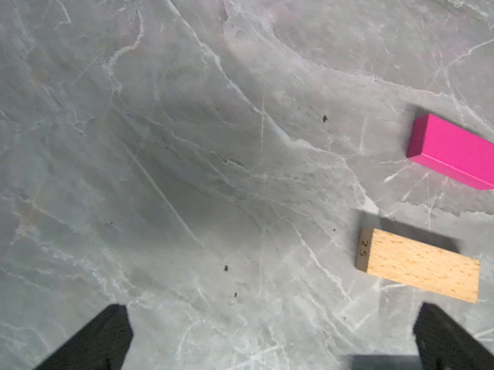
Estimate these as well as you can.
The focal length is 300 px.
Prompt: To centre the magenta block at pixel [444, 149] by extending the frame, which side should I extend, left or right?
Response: right

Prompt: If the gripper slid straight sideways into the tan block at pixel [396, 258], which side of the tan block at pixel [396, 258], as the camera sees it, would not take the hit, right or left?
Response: right

